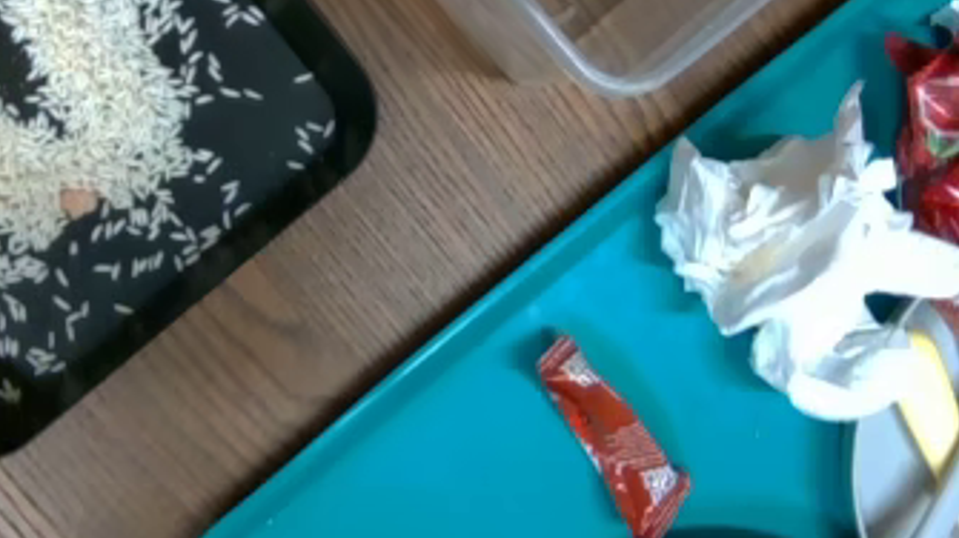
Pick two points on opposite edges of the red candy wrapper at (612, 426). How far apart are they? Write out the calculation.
Actual size ≈ 8.4 cm
Edges: (560, 338), (670, 522)
Apparent size = √((670 - 560)² + (522 - 338)²) = 214 px
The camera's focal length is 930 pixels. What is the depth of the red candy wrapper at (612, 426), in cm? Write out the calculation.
Depth = focal length · actual size / apparent size = 930 · 8.4 / 214 = 36.5 cm
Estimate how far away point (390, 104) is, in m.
0.342
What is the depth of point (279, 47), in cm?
33.2
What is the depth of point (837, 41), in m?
0.351
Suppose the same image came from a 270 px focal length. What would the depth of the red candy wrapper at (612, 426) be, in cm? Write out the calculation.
Depth = focal length · actual size / apparent size = 270 · 8.4 / 214 = 10.6 cm
